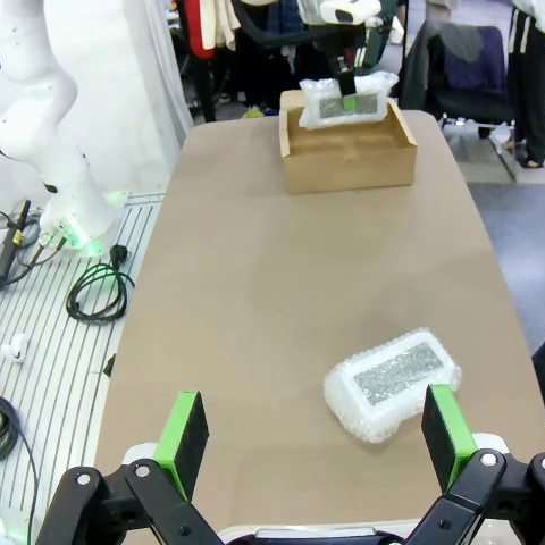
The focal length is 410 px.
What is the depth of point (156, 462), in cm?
9.6
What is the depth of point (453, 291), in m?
0.600
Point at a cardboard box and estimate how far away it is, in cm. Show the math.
Location: (359, 156)
Opposite edges: (280, 152), (415, 140)
Size in the image = √((415 - 280)² + (152 - 140)²) = 136 px
Physical size ≈ 24.1 cm
Depth = focal length × physical size / size in the image = 410 × 24.1 / 136 = 72.7 cm
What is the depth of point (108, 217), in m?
0.923
